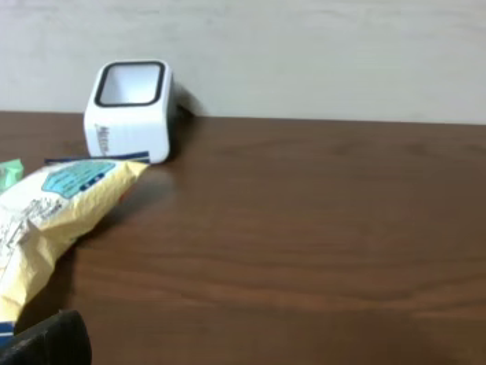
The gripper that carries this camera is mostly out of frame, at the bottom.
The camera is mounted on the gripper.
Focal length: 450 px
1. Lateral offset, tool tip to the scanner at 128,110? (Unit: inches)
7.6 to the left
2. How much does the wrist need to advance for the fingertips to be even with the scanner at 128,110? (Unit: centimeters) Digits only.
38.4
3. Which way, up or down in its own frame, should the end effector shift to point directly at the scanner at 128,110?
down
